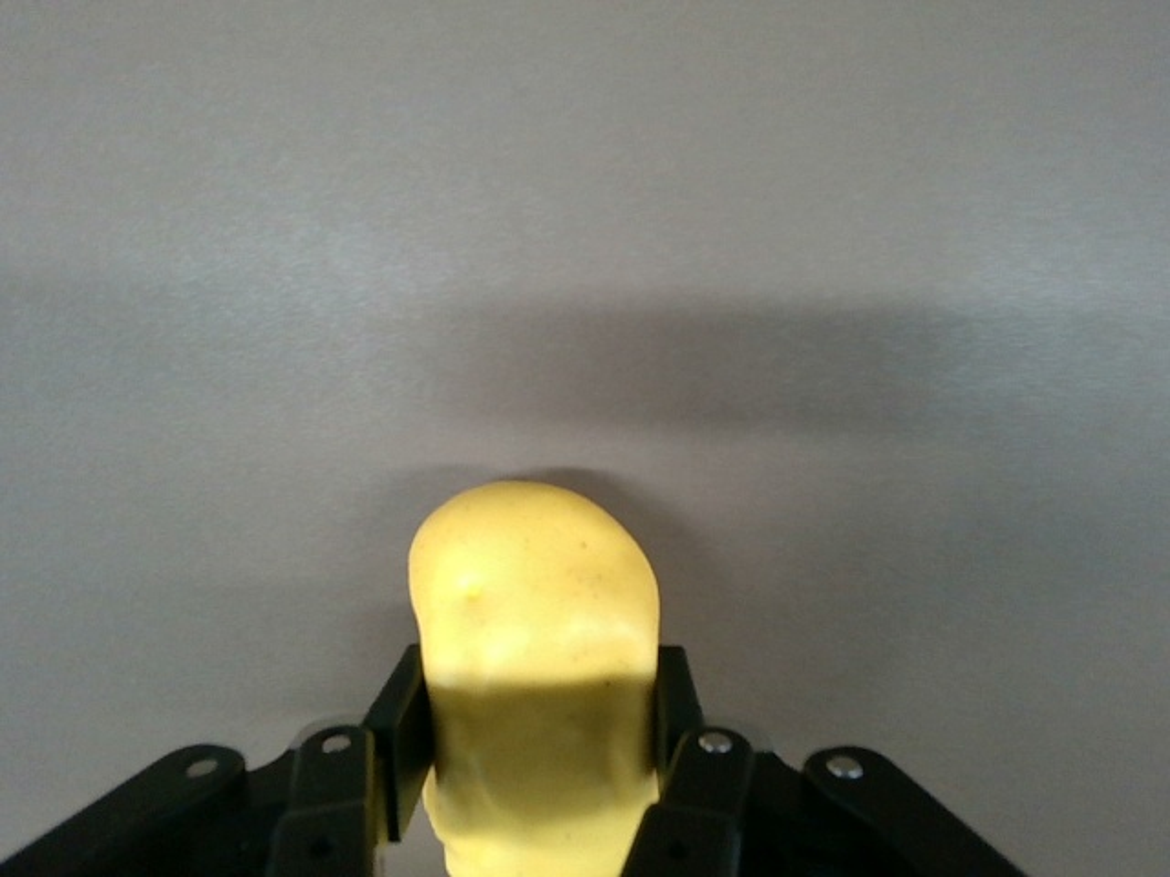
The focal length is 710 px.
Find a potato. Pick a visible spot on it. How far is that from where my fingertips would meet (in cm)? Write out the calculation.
Where the fingertips would meet: pixel (546, 714), depth ≈ 16.4 cm
Potato: pixel (534, 592), depth ≈ 13.6 cm
Forward = object depth - fingertip depth = 13.6 - 16.4 = -2.8 cm
Right of the fingertips ≈ 0.0 cm
Down from the fingertips ≈ -3.4 cm
Total distance = √(forward² + right² + down²) = √((-2.8)² + 0.0² + (-3.4)²) = 4.4 cm
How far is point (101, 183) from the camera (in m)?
0.16
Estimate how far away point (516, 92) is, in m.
0.15
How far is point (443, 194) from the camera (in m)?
0.16
